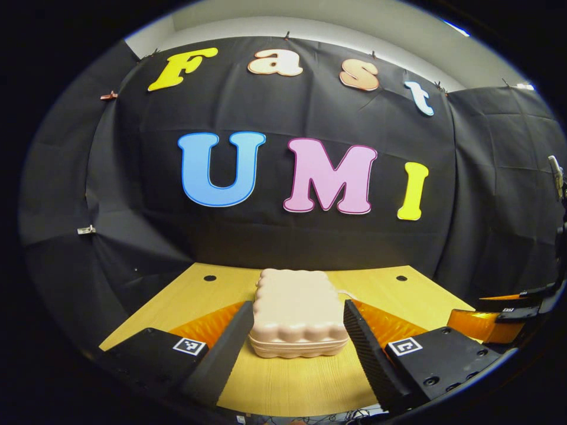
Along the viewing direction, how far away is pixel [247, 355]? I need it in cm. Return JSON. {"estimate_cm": 35.6}
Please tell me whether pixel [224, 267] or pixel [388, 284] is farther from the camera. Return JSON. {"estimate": "pixel [224, 267]"}
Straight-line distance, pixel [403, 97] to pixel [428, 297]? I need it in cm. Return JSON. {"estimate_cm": 114.5}
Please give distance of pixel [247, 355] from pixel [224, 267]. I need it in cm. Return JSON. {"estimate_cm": 55.4}
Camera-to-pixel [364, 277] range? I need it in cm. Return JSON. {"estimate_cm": 78.0}
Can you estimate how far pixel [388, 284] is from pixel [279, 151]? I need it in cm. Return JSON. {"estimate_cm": 79.9}
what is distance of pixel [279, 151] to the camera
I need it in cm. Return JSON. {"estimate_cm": 69.5}
